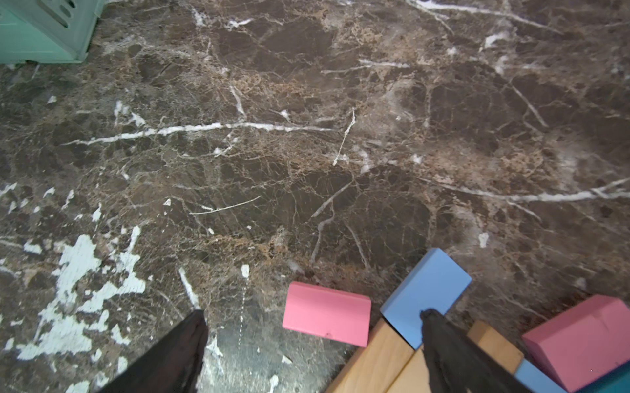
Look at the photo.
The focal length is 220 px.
Tell me if the surface at x=439, y=287 is beyond 3 inches from the camera. Yes.
Of the light-blue block at x=426, y=285 and the surface at x=483, y=364, is the latter farther from the camera? No.
What's the as-the-crow-flies distance from the light-blue block at x=426, y=285 to the surface at x=385, y=207? Give it in inches. 2.4 inches.
Distance, the surface at x=53, y=276 to the surface at x=483, y=364? Give it in inches. 12.3 inches.
From the viewpoint of this shot, is the surface at x=385, y=207 under 20 inches away? Yes.
